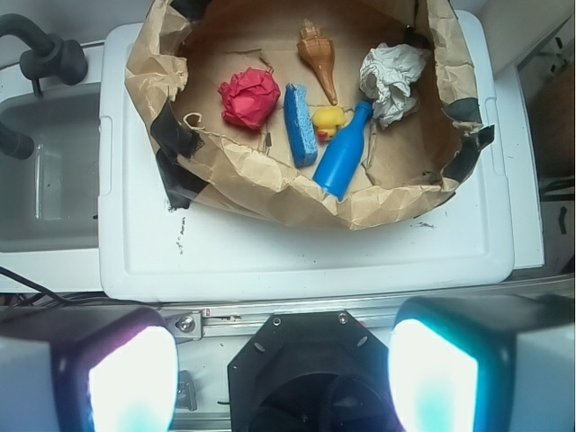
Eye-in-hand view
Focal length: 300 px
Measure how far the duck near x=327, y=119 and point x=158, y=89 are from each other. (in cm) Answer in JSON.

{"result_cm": 15.3}

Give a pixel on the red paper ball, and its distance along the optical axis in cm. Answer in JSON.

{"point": [250, 97], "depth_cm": 25.3}

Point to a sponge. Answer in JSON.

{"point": [301, 124]}

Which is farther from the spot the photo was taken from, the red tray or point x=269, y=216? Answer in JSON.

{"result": null}

